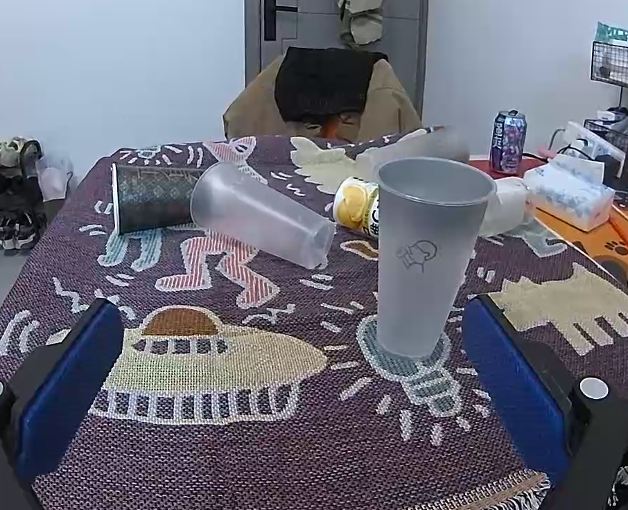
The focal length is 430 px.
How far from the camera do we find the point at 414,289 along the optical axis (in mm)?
294

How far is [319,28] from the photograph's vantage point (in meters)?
1.75

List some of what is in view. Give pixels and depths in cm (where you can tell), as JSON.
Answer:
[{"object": "purple woven tablecloth", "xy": [221, 438], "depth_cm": 26.7}, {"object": "clear cup", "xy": [262, 216]}, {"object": "dark patterned cup", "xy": [152, 195], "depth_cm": 47.1}, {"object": "frosted grey cup", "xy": [423, 256], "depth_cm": 27.6}]

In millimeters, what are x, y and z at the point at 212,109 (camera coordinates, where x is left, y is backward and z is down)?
(468, -1841, -661)

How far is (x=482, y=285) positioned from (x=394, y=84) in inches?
32.78

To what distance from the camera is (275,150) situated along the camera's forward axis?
72.5 cm

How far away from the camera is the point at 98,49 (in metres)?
1.56

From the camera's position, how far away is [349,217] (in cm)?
50.0

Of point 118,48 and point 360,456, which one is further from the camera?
point 118,48

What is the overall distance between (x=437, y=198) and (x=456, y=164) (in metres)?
0.03

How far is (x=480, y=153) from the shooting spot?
1.61m

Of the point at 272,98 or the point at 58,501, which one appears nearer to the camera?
the point at 58,501

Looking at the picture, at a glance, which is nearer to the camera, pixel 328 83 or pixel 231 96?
pixel 328 83

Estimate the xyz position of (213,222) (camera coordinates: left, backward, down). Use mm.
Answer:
(113, -474, -36)

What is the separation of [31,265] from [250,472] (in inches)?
12.07

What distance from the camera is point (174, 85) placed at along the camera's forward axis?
1.74 m

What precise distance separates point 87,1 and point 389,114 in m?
1.45

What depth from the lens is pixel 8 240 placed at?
1644 mm
